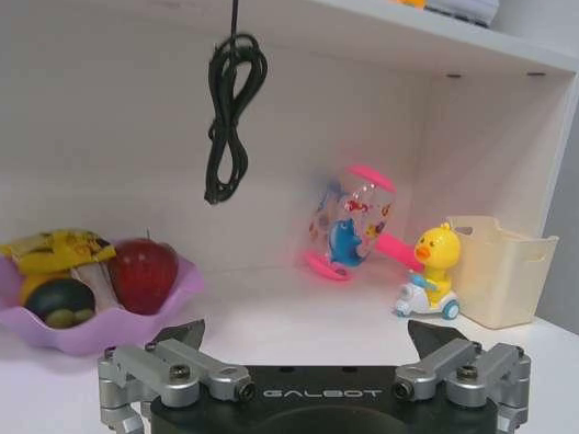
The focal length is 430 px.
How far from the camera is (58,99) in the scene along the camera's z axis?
49.2 cm

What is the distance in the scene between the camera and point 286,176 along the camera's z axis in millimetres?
660

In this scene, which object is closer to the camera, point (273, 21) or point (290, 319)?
point (273, 21)

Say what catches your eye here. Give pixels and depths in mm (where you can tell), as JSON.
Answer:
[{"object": "fruit bowl", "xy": [83, 332], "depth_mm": 360}, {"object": "duck toy", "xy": [433, 273], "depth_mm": 555}, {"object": "black cable", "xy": [234, 112]}]

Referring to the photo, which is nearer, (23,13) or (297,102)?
(23,13)

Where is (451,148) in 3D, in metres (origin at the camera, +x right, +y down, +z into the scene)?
(0.267, -0.113, 0.712)

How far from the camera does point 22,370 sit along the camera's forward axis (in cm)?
36.1

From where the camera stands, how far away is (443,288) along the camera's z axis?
1.836ft

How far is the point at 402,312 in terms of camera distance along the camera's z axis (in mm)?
554

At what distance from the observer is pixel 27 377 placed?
1.164 ft

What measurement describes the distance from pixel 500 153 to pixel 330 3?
400mm

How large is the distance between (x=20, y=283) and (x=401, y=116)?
60.4 centimetres

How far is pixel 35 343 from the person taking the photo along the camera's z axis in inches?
15.13

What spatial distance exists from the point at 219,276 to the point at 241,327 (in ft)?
0.488

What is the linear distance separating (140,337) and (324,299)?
0.267m

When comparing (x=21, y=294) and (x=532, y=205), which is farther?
(x=532, y=205)

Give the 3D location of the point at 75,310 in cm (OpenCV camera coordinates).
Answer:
(-19.8, 8.7, 39.0)

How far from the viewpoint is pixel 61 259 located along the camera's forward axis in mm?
426
